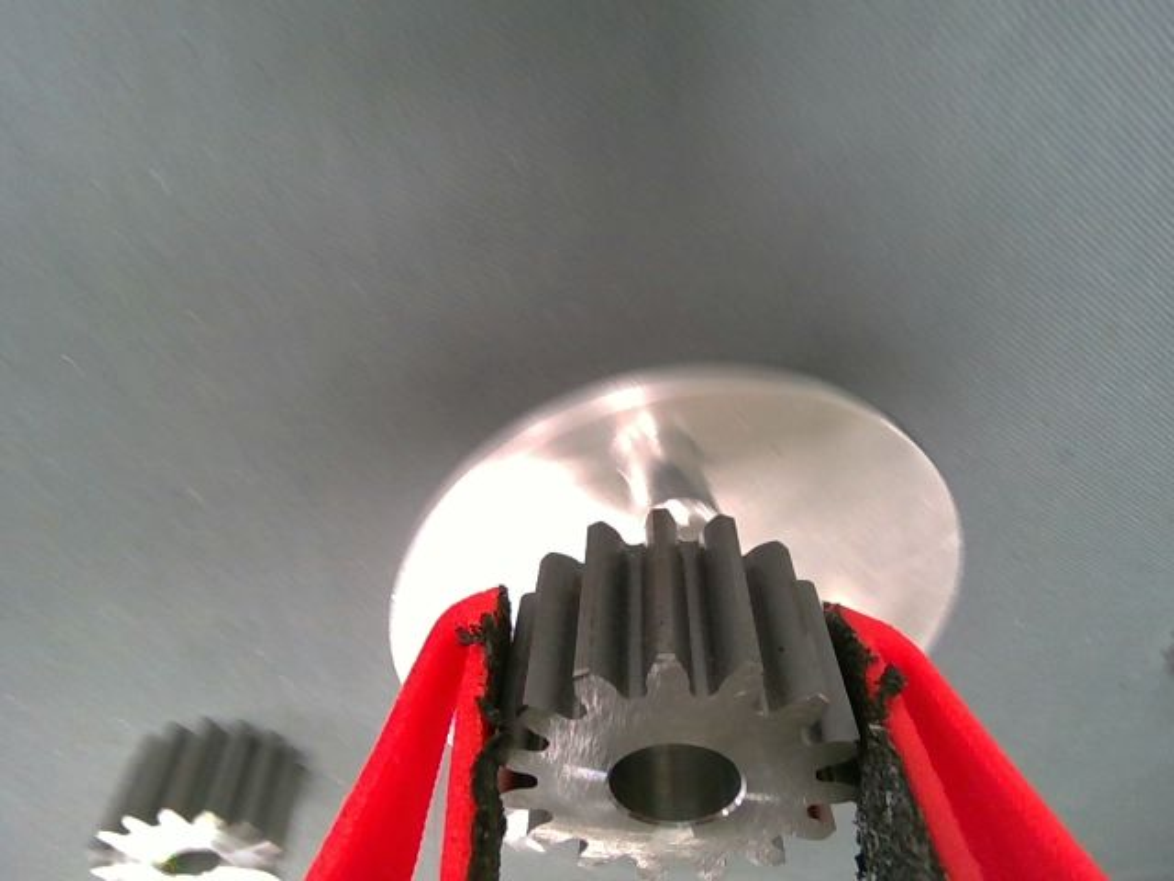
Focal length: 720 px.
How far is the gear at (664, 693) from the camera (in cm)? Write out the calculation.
True size ≈ 3.8 cm
Opposite edges: (507, 691), (846, 697)
Size in pixels = sqrt((846 - 507)^2 + (697 - 691)^2) = 339 px
Distance from the camera = focal length * true size / size in pixels = 720 * 3.8 / 339 = 8.1 cm
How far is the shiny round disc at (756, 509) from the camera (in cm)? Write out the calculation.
True size ≈ 11.6 cm
Opposite edges: (419, 528), (951, 499)
Size in pixels = sqrt((951 - 419)^2 + (528 - 499)^2) = 533 px
Distance from the camera = focal length * true size / size in pixels = 720 * 11.6 / 533 = 15.7 cm
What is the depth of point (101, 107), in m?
0.103
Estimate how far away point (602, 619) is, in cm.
7.9
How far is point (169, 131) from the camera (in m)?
0.106
